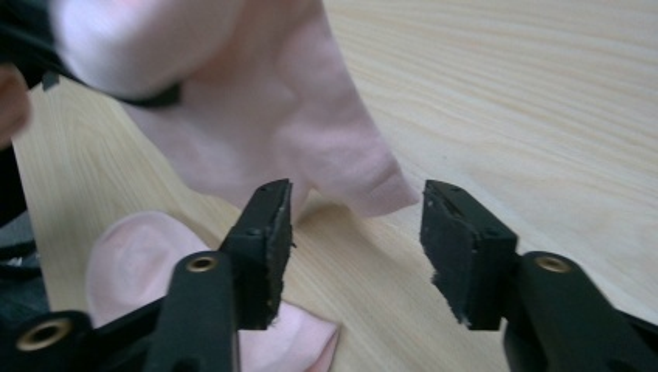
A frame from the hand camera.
Question: Any idea how far the flat sock at (146, 256) is from the hanging sock at (281, 130) in centimetres?
Answer: 14.8

Question: I want to know how far the hanging sock at (281, 130) is from the camera. (Unit: centimetres)
Answer: 12.8

Question: Point (34, 151) and the flat sock at (146, 256): which one is nearer to the camera?
Answer: flat sock at (146, 256)

Question: From this vantage point, how far off is point (242, 272) in centimetres?
Answer: 7.2

Question: Is point (93, 104) nearer the camera than point (363, 270), or is it the reverse?
Answer: point (363, 270)

Question: Guess how far point (494, 346) is from the lens. (Unit: centimetres)
Answer: 14.2

Question: Relative to the camera, is point (588, 189) farther off than point (123, 335)? Yes or no?
Answer: Yes.

